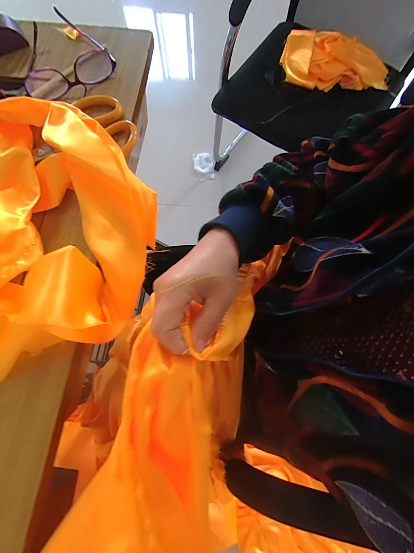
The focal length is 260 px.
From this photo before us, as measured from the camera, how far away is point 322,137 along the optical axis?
0.321 m

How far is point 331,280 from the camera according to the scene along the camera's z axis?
0.217 meters

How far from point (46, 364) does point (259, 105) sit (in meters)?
0.815

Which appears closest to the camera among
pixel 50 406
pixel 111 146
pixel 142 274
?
pixel 50 406

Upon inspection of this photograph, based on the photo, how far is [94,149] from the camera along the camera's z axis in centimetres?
28.2

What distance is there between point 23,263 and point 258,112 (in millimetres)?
735

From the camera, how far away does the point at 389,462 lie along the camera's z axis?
0.173 metres

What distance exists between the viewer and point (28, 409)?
24.6cm

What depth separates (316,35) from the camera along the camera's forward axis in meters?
0.785

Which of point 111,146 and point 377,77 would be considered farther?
point 377,77

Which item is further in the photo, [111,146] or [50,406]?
[111,146]

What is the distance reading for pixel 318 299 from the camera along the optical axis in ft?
0.720

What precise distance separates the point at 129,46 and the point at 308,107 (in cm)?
57.1

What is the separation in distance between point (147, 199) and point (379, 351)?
0.966ft

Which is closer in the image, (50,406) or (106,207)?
(50,406)

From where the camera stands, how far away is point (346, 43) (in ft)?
2.528

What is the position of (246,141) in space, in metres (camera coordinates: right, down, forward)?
(0.177, -0.603, 1.141)

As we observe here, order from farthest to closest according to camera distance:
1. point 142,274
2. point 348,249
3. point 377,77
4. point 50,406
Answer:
point 377,77
point 142,274
point 50,406
point 348,249

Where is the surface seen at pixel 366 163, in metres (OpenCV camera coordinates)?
(0.151, -0.107, 0.242)

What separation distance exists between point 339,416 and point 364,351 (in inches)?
2.20

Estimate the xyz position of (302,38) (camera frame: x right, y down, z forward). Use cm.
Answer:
(29.7, -74.4, 79.9)

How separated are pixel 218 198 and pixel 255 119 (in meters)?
0.467

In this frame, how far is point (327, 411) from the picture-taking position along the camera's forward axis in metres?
0.214
